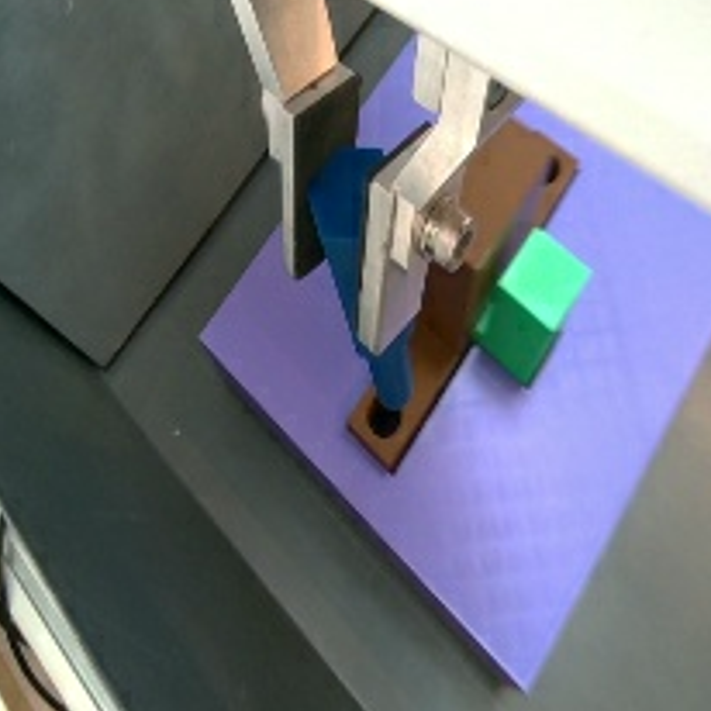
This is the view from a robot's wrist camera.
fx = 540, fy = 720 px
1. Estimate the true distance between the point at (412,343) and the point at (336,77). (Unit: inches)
6.8 inches
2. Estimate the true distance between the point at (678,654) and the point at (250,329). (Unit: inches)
11.0 inches
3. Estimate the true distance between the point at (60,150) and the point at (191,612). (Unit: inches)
9.6 inches
